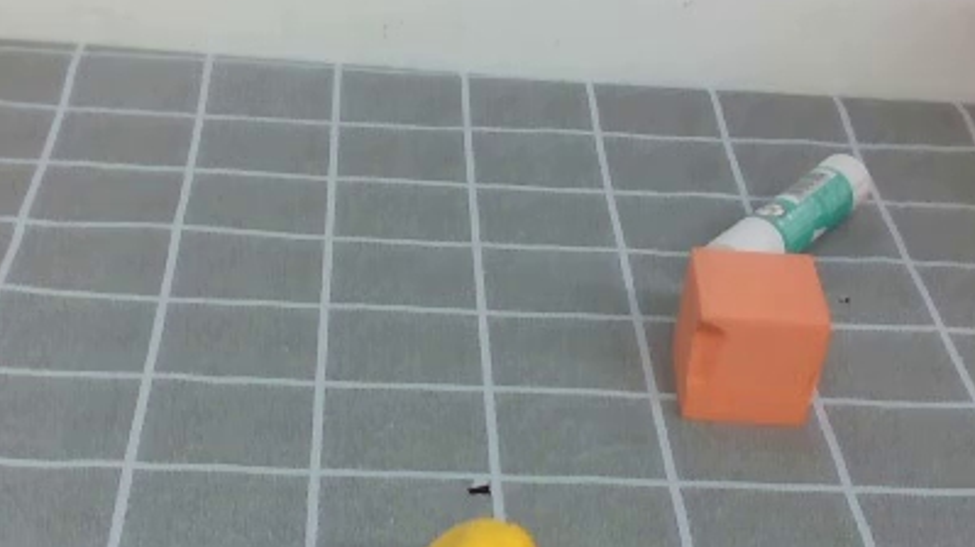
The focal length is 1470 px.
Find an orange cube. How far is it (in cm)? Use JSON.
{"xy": [751, 345], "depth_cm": 41.5}
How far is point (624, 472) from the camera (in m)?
0.411
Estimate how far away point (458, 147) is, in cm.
54.7
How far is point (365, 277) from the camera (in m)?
0.478
